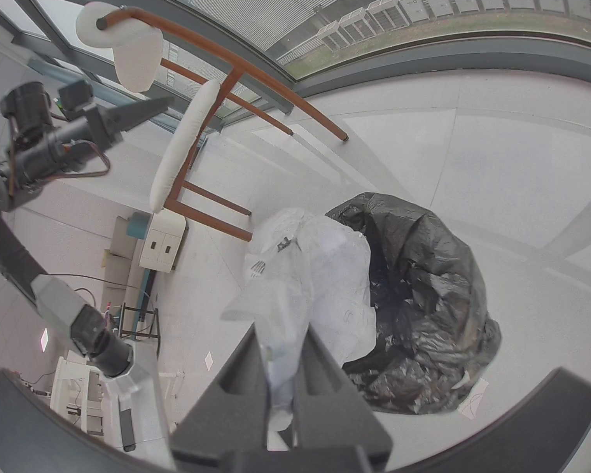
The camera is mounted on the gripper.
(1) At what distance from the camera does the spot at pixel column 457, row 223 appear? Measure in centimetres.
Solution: About 33.1cm.
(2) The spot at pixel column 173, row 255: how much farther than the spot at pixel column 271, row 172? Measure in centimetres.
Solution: About 87.7cm.
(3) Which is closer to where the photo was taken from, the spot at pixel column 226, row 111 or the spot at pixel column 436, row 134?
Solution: The spot at pixel column 436, row 134.
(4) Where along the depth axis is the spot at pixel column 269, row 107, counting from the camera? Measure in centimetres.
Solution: About 108.2cm.
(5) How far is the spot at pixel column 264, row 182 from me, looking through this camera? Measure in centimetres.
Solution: About 89.8cm.
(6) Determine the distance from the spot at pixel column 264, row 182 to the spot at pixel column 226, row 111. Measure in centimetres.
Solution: About 129.0cm.
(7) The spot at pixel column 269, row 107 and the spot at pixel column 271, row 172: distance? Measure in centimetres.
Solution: About 54.3cm.
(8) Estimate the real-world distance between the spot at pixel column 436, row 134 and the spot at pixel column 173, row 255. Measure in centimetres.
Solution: About 207.8cm.
